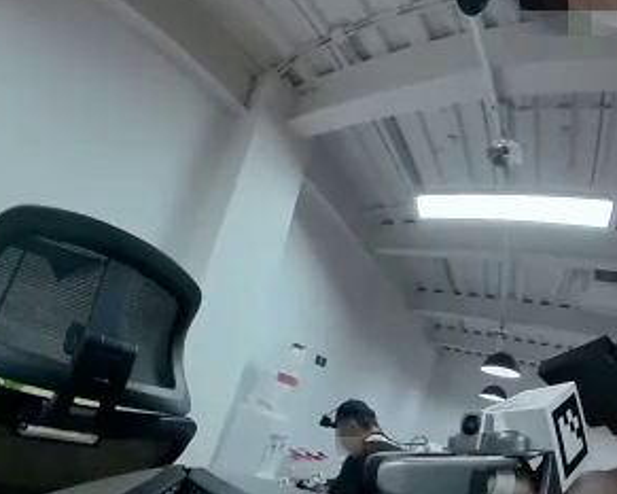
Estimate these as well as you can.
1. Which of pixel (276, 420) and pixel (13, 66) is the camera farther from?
pixel (276, 420)
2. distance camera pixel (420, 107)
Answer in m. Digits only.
1.81
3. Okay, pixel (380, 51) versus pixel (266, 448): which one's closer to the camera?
pixel (266, 448)
